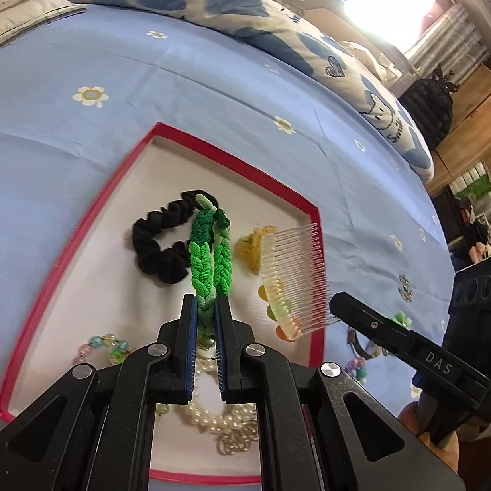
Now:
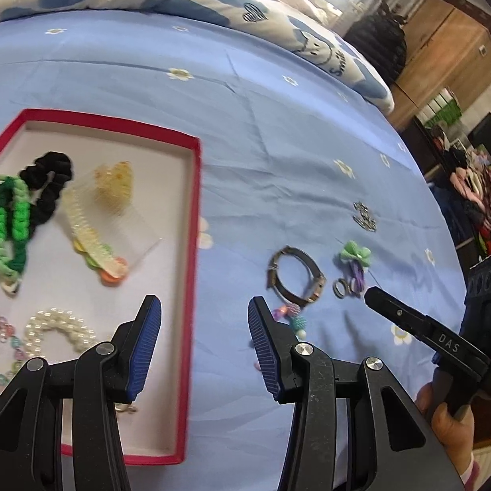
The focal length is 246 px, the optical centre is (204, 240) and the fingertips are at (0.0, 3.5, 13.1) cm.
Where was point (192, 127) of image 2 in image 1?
[301, 188]
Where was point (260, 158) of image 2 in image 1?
[347, 229]
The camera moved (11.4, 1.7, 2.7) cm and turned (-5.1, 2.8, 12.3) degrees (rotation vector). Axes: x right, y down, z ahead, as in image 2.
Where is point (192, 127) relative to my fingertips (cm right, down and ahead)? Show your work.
Same point in image 1: (301, 188)
Lens distortion: too large to triangulate
Estimated depth ~ 29.1 cm
Right of the camera ~ -1.4 cm
Down from the camera ~ -14.4 cm
Offset = (right, down, depth) - fingertips = (-1.4, -14.4, 29.1) - (0.0, 3.5, 13.1) = (-1.4, -17.9, 16.0) cm
Is that point where the fingertips would close? no
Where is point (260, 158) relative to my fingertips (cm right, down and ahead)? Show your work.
Same point in image 1: (347, 229)
Lens distortion: too large to triangulate
Estimated depth ~ 30.5 cm
Right of the camera ~ 7.4 cm
Down from the camera ~ -10.8 cm
Offset = (right, down, depth) - fingertips = (7.4, -10.8, 30.5) - (0.0, 3.5, 13.1) = (7.4, -14.3, 17.4) cm
Is that point where the fingertips would close? no
